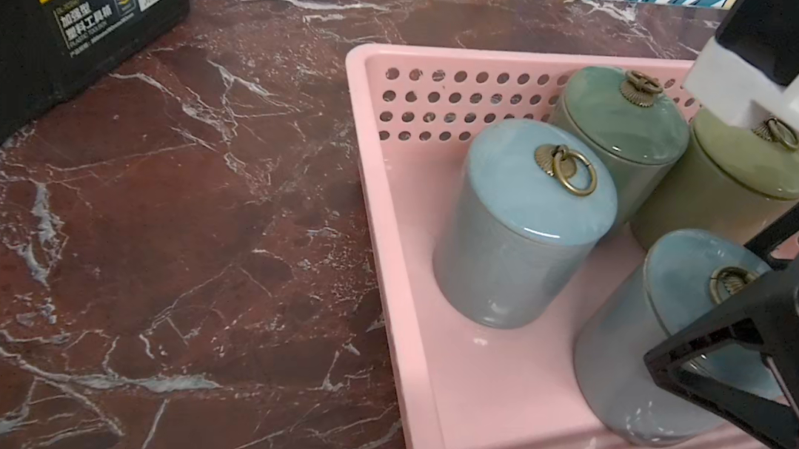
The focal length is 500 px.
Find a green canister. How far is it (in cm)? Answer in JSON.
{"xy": [617, 111], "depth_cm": 28.9}
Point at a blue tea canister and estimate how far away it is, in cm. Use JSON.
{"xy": [533, 216], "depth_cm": 23.1}
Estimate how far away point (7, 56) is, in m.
0.27
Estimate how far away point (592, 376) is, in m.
0.27
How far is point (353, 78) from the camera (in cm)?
27.2
